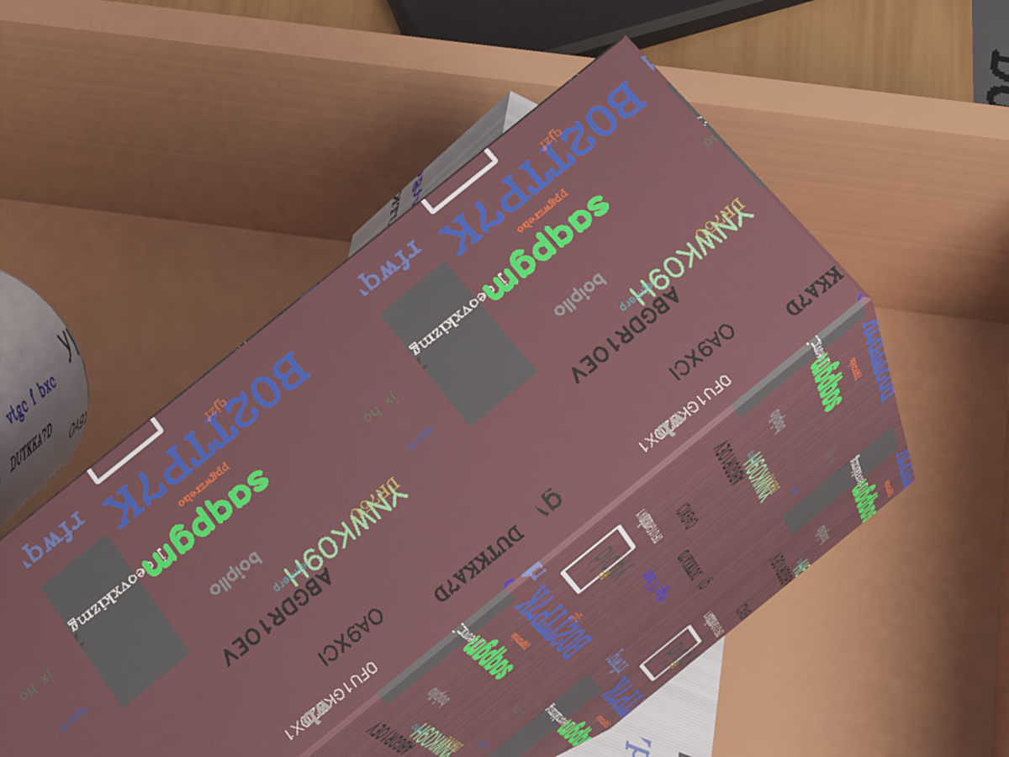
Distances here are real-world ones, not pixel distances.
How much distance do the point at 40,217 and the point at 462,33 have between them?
11.8cm

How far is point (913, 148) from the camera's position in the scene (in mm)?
511

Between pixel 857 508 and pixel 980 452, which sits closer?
pixel 857 508

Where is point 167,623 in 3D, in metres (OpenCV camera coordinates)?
(-0.052, 0.038, 0.355)

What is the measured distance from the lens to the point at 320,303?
14.44 inches

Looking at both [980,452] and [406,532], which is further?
[980,452]

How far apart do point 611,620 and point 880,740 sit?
14.6cm

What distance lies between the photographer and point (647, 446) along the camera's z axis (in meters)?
0.346

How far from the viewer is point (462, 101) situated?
52.1 centimetres

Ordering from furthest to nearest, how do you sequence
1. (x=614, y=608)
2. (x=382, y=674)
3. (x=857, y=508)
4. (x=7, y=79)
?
(x=7, y=79) → (x=857, y=508) → (x=614, y=608) → (x=382, y=674)

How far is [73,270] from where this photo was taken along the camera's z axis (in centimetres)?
57.2

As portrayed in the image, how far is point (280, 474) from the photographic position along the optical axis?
35.9cm

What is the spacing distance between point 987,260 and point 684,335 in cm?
21.2

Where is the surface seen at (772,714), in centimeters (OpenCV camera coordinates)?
(5.9, 7.4, 51.2)

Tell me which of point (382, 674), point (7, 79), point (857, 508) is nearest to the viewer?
point (382, 674)

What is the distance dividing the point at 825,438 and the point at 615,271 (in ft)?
0.169

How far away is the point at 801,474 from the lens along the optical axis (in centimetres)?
38.9

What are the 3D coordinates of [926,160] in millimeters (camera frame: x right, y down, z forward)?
(94, -48, 514)

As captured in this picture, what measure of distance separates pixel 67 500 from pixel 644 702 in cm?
12.8

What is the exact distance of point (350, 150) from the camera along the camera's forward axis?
54.3 cm

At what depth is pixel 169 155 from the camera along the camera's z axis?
0.556m

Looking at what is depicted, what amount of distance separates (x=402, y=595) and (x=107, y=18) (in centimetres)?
22.0

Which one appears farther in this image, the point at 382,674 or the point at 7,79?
the point at 7,79
